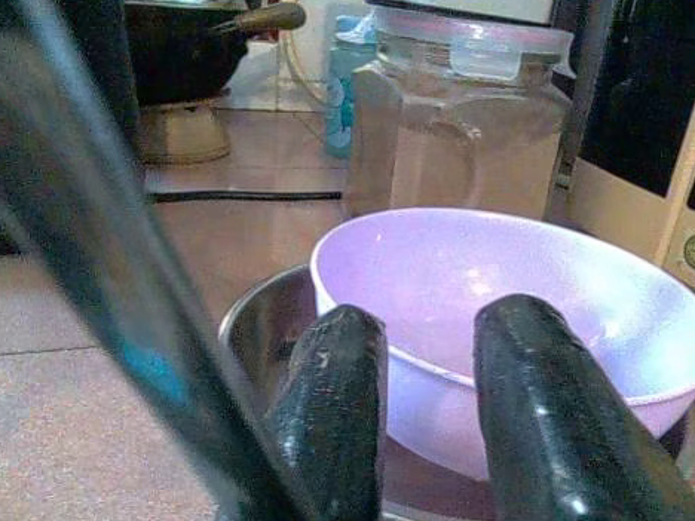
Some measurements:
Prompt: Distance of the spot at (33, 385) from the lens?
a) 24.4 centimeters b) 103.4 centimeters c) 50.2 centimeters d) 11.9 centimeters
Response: a

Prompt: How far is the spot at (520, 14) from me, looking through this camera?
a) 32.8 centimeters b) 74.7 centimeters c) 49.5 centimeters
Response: a

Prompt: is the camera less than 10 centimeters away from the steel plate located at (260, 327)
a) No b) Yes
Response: a

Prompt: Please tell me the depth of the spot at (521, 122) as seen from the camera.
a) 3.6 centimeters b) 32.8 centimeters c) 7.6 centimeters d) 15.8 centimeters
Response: b

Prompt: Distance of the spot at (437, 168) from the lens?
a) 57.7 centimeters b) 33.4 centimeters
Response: b

